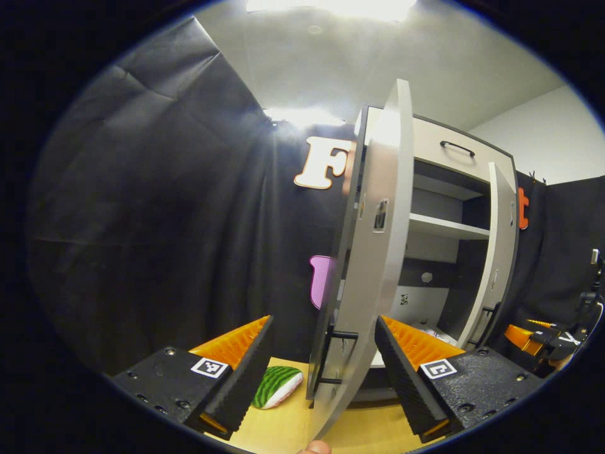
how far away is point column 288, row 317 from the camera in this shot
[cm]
Point column 288, row 317 sits about 75.4 centimetres away.
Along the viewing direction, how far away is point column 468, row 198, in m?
It's 0.581 metres away.
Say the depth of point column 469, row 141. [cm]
Around 37.8 centimetres.
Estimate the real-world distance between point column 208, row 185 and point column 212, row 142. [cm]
Roughly 18.5 centimetres.
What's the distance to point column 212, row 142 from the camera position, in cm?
Its depth is about 62.2 centimetres.
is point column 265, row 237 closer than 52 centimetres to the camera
no
